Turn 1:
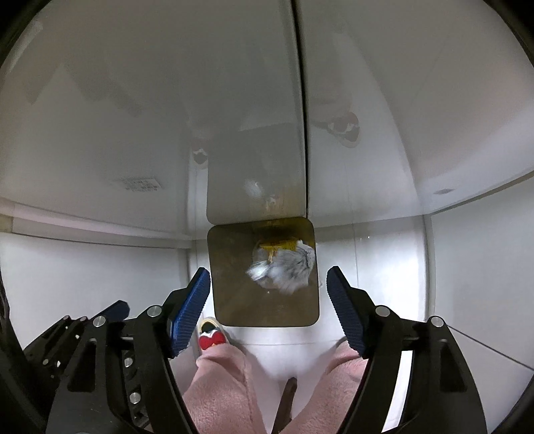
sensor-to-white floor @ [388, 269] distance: 61.6 cm.
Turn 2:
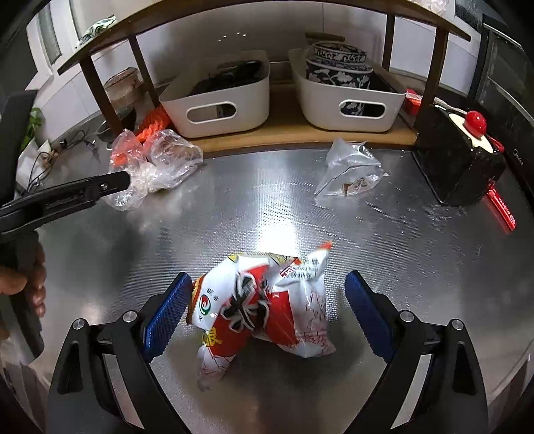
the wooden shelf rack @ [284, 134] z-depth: 23.2 cm.
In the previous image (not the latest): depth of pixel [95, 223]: 25.6 cm.
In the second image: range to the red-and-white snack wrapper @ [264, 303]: 9.7 cm.
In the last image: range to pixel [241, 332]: 9.6 cm.
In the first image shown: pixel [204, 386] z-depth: 34.7 cm.
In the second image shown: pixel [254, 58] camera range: 29.4 cm.
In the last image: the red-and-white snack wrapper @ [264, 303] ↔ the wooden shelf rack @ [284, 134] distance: 20.0 cm.
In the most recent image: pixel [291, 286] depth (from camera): 9.9 cm.
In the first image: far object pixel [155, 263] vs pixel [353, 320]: Pixel [155, 263].
